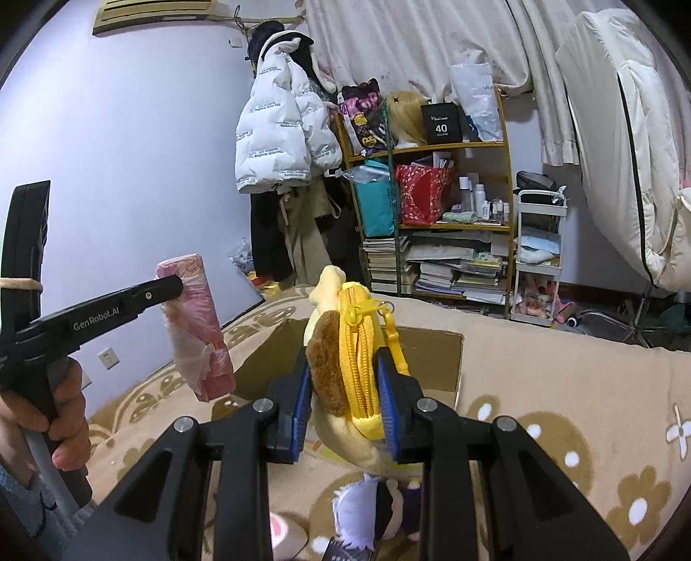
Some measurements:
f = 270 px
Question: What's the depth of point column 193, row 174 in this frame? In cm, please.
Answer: The z-distance from the camera to point column 193, row 174 is 109.9 centimetres.

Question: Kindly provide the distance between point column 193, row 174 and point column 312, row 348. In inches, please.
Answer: Point column 193, row 174 and point column 312, row 348 are 53.9 inches apart.

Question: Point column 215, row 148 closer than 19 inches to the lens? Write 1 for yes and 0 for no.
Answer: 0

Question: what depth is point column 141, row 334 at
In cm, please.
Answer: The distance between the lens and point column 141, row 334 is 100.1 centimetres.

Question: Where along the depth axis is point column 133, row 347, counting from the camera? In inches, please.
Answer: The distance between the lens and point column 133, row 347 is 37.9 inches.

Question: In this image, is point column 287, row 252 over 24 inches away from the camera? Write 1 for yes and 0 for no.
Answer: 1

